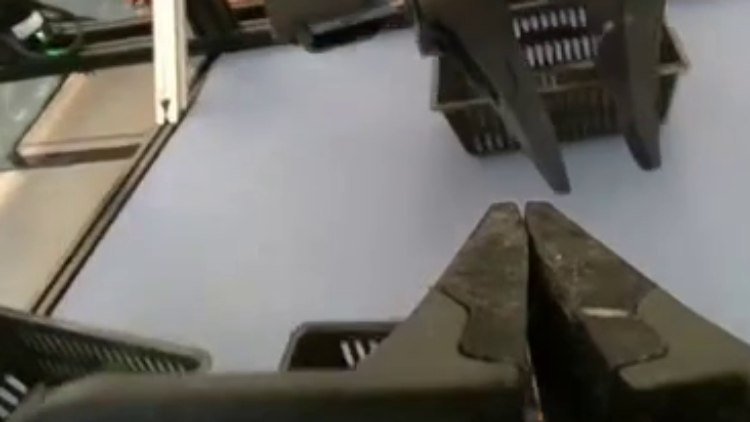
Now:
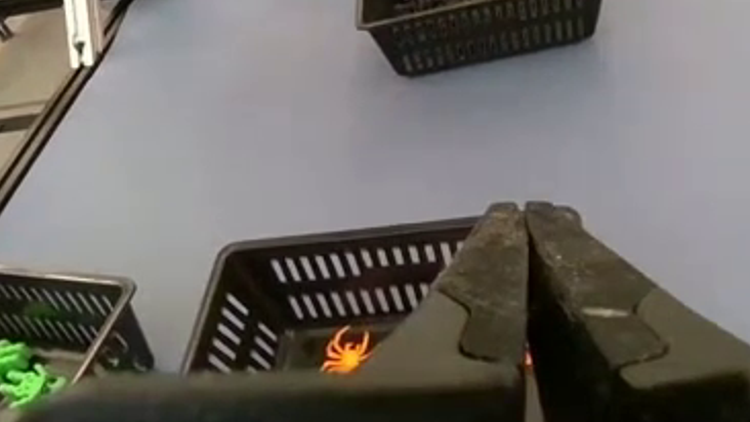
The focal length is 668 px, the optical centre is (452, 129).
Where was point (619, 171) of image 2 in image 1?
[690, 270]
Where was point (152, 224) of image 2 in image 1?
[225, 288]
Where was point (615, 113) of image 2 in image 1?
[687, 209]
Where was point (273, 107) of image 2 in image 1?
[345, 178]
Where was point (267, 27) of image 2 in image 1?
[342, 96]
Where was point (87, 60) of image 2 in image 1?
[171, 117]
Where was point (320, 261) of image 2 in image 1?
hidden
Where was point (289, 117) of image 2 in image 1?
[361, 189]
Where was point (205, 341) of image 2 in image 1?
out of view
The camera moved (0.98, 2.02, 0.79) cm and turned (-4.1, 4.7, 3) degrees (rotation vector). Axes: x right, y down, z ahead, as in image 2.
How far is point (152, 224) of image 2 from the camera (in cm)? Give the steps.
Match in image 1: (225, 288)
Lens distortion: small
With the camera's turn undone = (225, 288) rotated by (4.1, -4.7, -3) degrees = (174, 256)
Shift in y = 256 - 224 = 32 px
Pixels from centre = 256 - 129 = 127 px
Depth = (focal length * move down - pixels from centre * move ahead) / shift = (668 * 2.02 - 127 * 0.79) / 32 = (1349.36 - 100.33) / 32 = 1249.03 / 32 = 39.0 cm
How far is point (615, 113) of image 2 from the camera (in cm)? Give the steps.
Match in image 1: (687, 209)
Lens distortion: small
With the camera's turn undone = (687, 209) rotated by (4.1, -4.7, -3) degrees = (628, 149)
Shift in y = 149 - 113 = 36 px
Pixels from centre = 149 - 129 = 20 px
Depth = (focal length * move down - pixels from centre * move ahead) / shift = (668 * 2.02 - 20 * 0.79) / 36 = (1349.36 - 15.8) / 36 = 1333.56 / 36 = 37.0 cm
